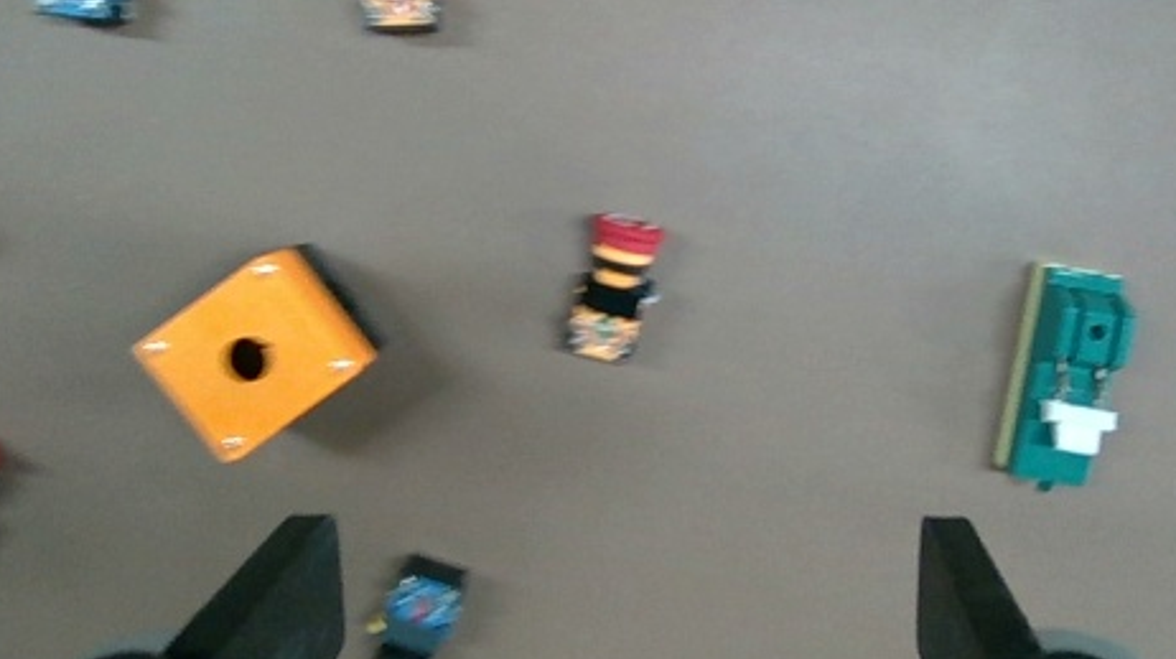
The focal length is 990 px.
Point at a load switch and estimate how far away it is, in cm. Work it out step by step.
Position in the image: (1062, 372)
Edges: (1043, 486), (1089, 270)
Size in the image = √((1089 - 1043)² + (486 - 270)²) = 221 px
Real size ≈ 12.2 cm
Depth = focal length × real size / size in the image = 990 × 12.2 / 221 = 54.7 cm
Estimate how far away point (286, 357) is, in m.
0.468
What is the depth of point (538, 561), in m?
0.549
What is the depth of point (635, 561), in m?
0.554
